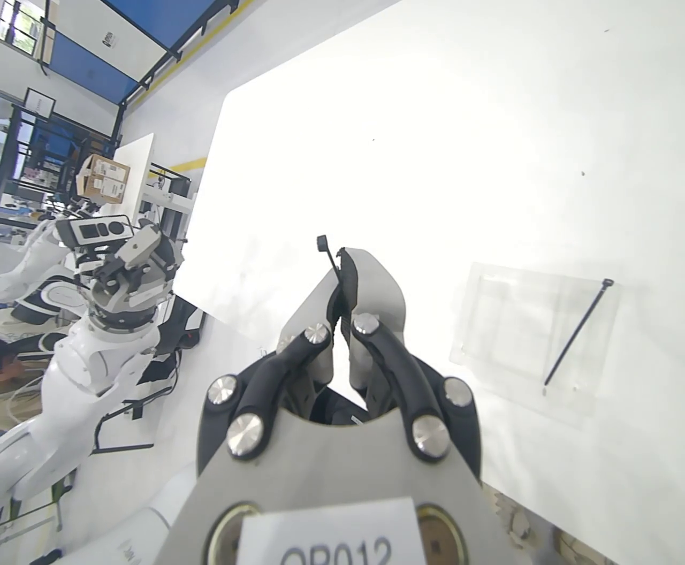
> Compared to the point at x=289, y=206, how much farther from the lens is the point at x=211, y=37?
about 185.1 cm
> If I'm looking through this camera, how far away is the point at x=620, y=302?
about 19.0 cm
> Which one is closer up, the point at x=308, y=28 or the point at x=596, y=313?
the point at x=596, y=313
> Estimate the camera's range to the point at x=134, y=503.
about 209.3 cm
> At what distance from the camera does the point at x=622, y=124 appear?
about 20.3 cm
